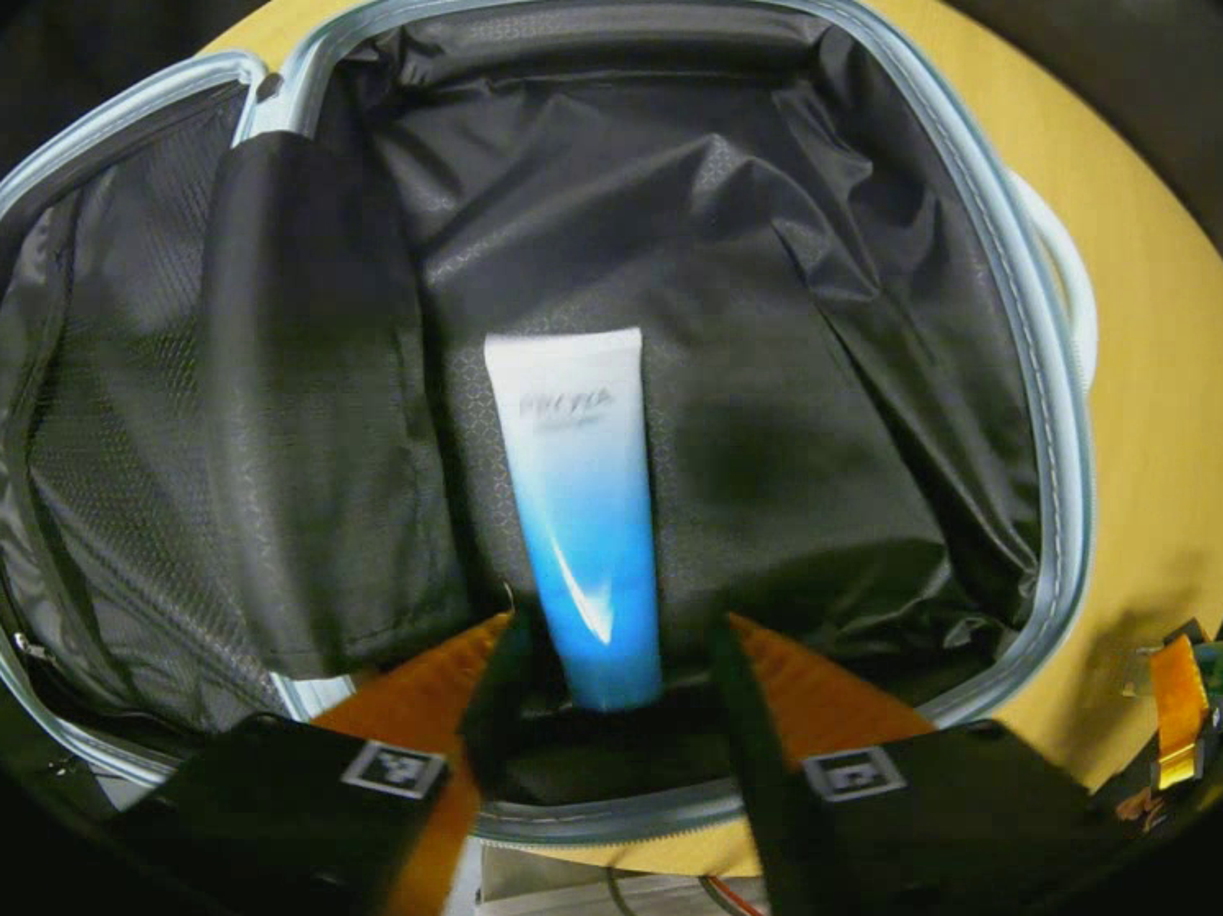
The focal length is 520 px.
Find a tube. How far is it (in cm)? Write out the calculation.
Location: (569, 403)
Endpoints: (521, 525), (649, 517)
Apparent size = sqrt((649 - 521)**2 + (525 - 517)**2) = 128 px
True size ~ 3.6 cm
Depth = focal length * true size / apparent size = 520 * 3.6 / 128 = 14.6 cm
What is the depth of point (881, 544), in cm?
17.6
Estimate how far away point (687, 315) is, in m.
0.179
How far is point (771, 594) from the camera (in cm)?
17.2
